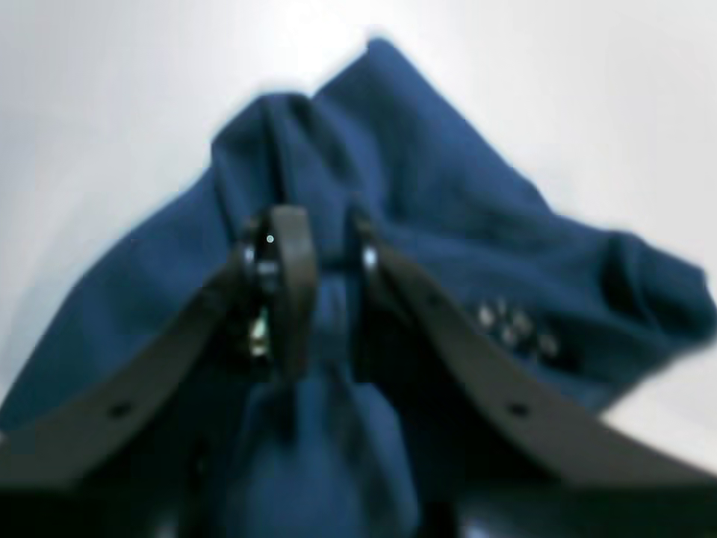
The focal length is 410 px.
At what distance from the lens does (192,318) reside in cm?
7.8

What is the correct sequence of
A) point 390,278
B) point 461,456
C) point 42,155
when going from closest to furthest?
point 461,456 < point 390,278 < point 42,155

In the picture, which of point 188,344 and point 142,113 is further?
point 142,113

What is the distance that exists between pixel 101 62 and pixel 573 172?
0.215 metres

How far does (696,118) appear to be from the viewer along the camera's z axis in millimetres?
206

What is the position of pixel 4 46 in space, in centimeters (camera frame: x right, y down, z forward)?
(-15.0, -9.4, 15.9)

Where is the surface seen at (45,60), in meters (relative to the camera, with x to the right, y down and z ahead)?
(-0.133, -0.089, 0.161)

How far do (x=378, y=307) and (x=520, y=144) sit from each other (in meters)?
0.141

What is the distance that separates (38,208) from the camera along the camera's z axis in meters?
0.162

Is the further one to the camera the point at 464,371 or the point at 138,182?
the point at 138,182

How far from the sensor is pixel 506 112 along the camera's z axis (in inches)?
7.57

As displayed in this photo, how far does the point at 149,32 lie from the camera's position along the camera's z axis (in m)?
0.168

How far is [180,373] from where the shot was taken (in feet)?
0.206

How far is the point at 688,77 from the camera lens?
0.205 meters

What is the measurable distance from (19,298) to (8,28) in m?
0.115

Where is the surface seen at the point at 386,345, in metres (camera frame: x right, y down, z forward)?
(0.006, 0.017, 0.091)

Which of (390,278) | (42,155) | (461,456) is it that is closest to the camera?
(461,456)

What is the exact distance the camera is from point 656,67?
20.3cm

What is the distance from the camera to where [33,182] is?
0.530 feet

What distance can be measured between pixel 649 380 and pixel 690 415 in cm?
2.7

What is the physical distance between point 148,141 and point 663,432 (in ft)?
0.884

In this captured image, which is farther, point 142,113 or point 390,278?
point 142,113

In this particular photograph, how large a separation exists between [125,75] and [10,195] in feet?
0.231
